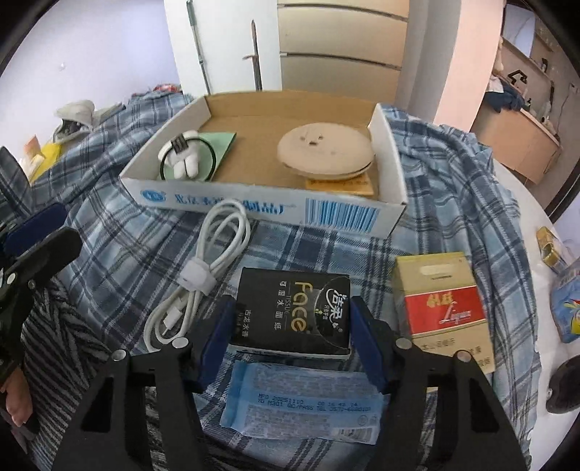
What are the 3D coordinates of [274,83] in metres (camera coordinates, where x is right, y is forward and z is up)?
(-0.095, 1.233, 1.076)

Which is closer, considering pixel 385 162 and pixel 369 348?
pixel 369 348

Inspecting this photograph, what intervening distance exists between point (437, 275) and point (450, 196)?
0.116 metres

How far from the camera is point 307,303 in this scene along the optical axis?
0.112 metres

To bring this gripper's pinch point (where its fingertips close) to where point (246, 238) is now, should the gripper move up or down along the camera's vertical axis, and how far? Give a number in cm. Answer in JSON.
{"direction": "up", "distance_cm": 3.9}

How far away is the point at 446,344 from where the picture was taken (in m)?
0.090

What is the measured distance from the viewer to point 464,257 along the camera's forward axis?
12.1 cm

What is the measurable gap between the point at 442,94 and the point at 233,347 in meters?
1.246

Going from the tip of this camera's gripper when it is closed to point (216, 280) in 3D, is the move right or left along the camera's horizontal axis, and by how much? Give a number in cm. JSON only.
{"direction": "left", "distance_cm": 4.9}

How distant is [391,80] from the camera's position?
2.264 ft

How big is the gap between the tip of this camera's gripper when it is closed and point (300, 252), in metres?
0.043

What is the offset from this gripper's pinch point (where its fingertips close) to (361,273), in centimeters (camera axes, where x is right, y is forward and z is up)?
(5.0, 2.1, 1.5)

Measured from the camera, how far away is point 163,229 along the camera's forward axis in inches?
6.84

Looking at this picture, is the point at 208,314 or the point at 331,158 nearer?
the point at 208,314

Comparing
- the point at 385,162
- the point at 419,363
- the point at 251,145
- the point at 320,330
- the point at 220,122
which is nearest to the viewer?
the point at 419,363

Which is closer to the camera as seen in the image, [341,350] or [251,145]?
[341,350]

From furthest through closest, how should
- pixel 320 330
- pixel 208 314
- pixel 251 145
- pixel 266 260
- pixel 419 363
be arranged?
pixel 251 145 → pixel 266 260 → pixel 208 314 → pixel 320 330 → pixel 419 363

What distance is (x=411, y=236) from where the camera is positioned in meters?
0.166

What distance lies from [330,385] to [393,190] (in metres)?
0.136

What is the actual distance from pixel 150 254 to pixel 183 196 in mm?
56

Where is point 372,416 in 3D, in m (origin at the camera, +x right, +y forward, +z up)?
(0.040, 0.078, -0.085)

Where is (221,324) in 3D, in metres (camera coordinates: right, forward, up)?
(-0.030, 0.093, -0.037)

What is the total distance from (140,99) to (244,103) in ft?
0.858

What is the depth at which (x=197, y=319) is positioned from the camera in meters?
0.131

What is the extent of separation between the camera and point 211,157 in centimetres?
20.1

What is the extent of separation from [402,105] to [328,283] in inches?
64.11

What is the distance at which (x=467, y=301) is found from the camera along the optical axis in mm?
101
